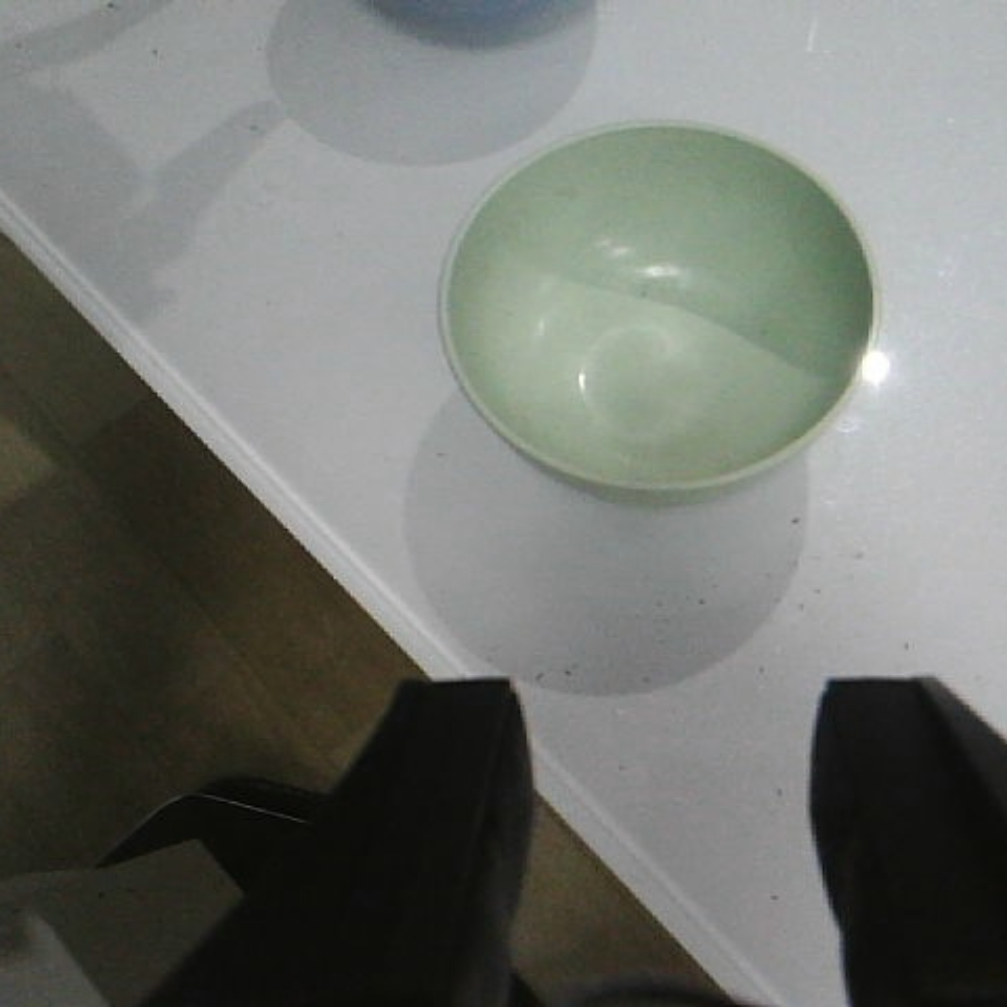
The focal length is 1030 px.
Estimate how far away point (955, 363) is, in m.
0.375
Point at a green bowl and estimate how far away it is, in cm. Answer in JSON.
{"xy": [659, 303], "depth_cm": 36.1}
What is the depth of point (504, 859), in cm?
9.8
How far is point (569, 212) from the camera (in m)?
0.345
